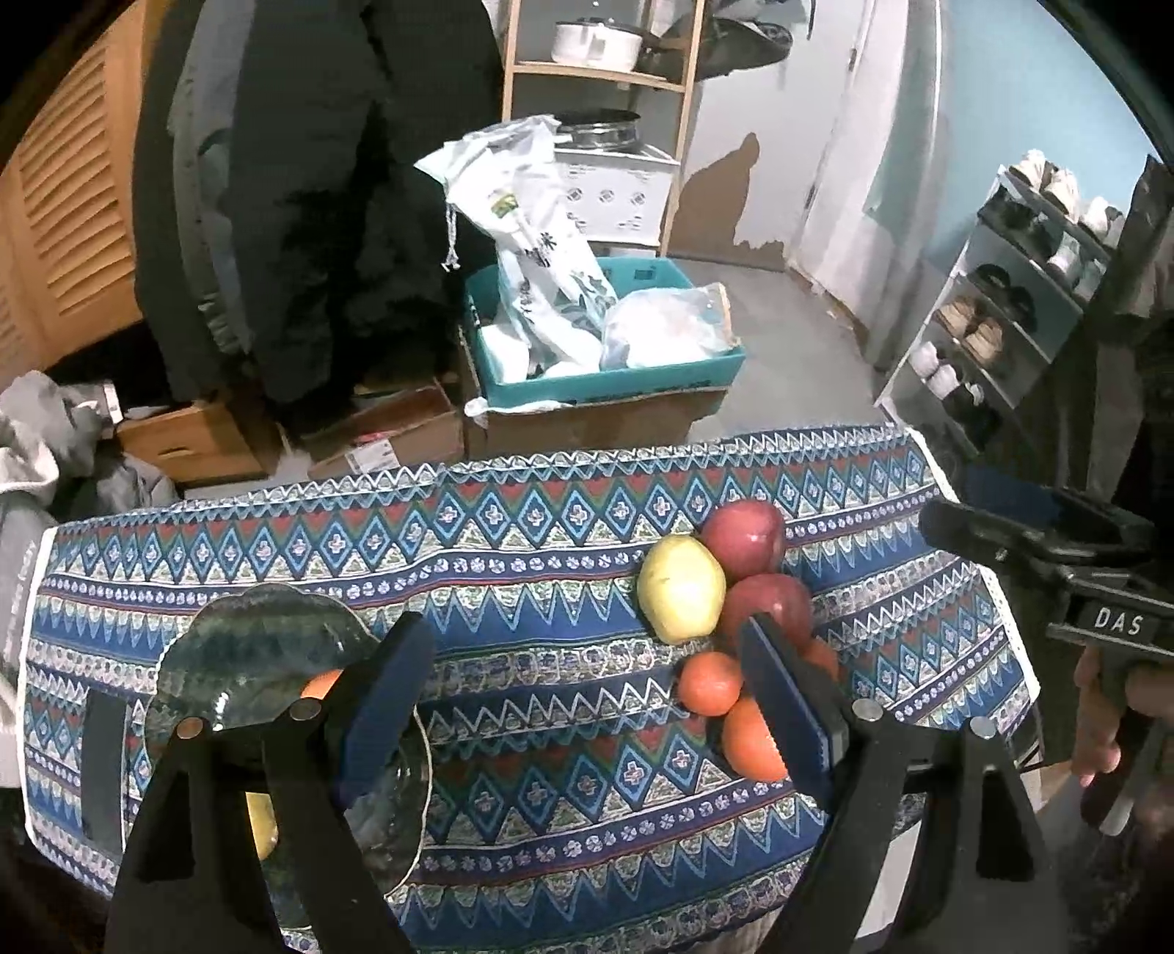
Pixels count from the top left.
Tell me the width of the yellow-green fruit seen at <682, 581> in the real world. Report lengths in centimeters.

Around 6.3 centimeters.

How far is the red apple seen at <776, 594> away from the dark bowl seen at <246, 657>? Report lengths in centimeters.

Around 38.9 centimeters.

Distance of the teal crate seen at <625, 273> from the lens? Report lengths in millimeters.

Around 687 millimeters.

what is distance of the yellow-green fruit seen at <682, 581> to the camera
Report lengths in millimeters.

Around 295 millimeters.

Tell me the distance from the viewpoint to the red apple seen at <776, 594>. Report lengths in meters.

Around 0.286 meters.

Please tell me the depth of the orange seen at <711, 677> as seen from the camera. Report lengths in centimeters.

Around 27.4 centimeters.

